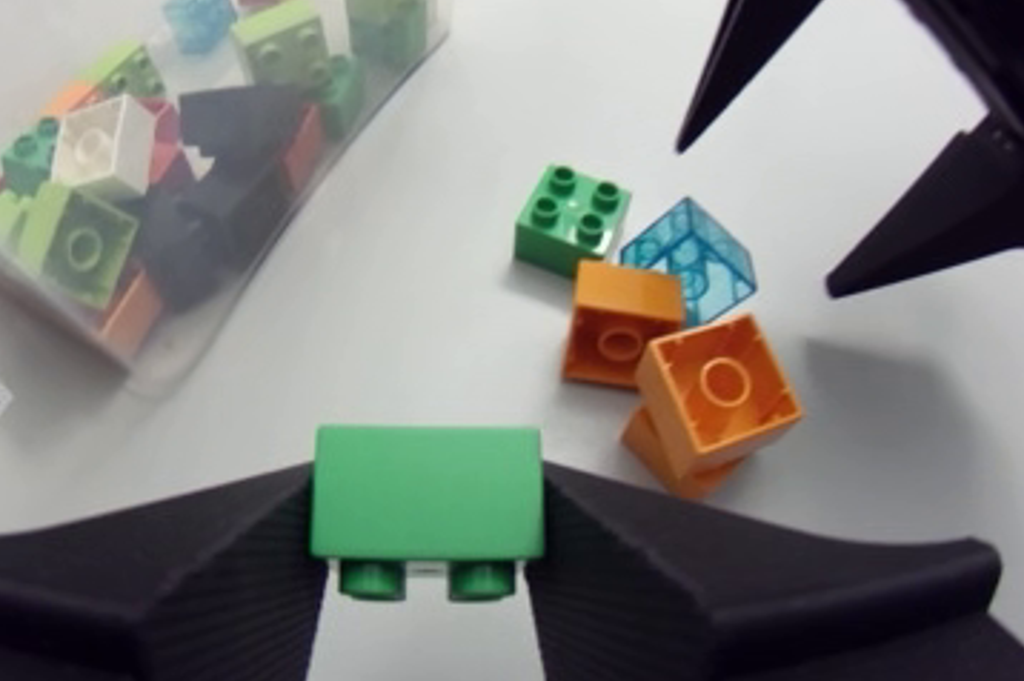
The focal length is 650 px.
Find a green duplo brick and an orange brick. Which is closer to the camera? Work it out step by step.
Green duplo brick: pixel (424, 490), depth ≈ 8.4 cm
Orange brick: pixel (627, 301), depth ≈ 17.2 cm
Compare the depths: 8.4 < 17.2
Closer to the camera: green duplo brick
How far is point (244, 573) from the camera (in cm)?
6.0
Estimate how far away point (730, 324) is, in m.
0.150
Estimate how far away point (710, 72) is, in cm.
15.7
